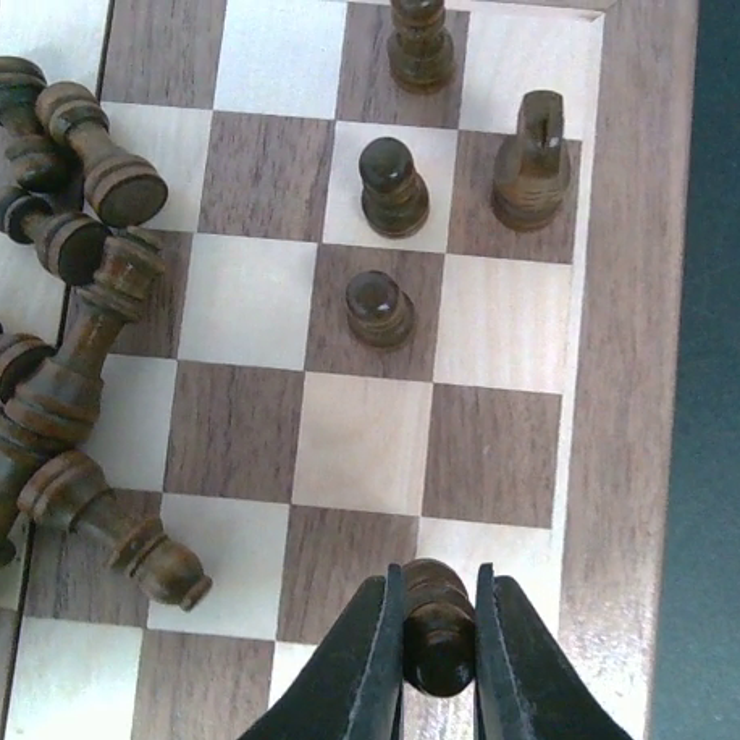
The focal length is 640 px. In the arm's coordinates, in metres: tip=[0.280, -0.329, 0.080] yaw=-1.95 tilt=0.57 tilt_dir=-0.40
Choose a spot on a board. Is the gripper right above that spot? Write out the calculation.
Board: at (312, 459)
Going straight down, the gripper lands at: (442, 610)
Gap right in the image ≈ -0.029 m
Gap up in the image ≈ 0.024 m
Image right, in the arm's axes = (cos(yaw), sin(yaw)) = (cos(-1.95), sin(-1.95)) = (-0.370, -0.929)
Image up, in the arm's axes = (-sin(yaw), cos(yaw)) = (0.929, -0.370)
Move = gap right · image right + gap up · image up = -0.029 · (-0.370, -0.929) + 0.024 · (0.929, -0.370) = (0.033, 0.018) m
Target = tip + move = (0.280, -0.329) + (0.033, 0.018) = (0.313, -0.311) m
Length of the move = √(0.033² + 0.018²) = 0.038 m
Lined up (within 0.02 m)? 0.038 ≥ 0.02, so no
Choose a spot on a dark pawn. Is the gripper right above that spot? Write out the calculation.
Dark pawn: at (395, 197)
Going straight down, the gripper lands at: (442, 610)
Gap right in the image ≈ -0.009 m
Gap up in the image ≈ 0.077 m
Image right, in the arm's axes = (cos(yaw), sin(yaw)) = (cos(-1.95), sin(-1.95)) = (-0.370, -0.929)
Image up, in the arm's axes = (-sin(yaw), cos(yaw)) = (0.929, -0.370)
Move = gap right · image right + gap up · image up = -0.009 · (-0.370, -0.929) + 0.077 · (0.929, -0.370) = (0.075, -0.020) m
Target = tip + move = (0.280, -0.329) + (0.075, -0.020) = (0.355, -0.349) m
Length of the move = √(0.075² + (-0.020)²) = 0.078 m
Lined up (within 0.02 m)? 0.078 ≥ 0.02, so no
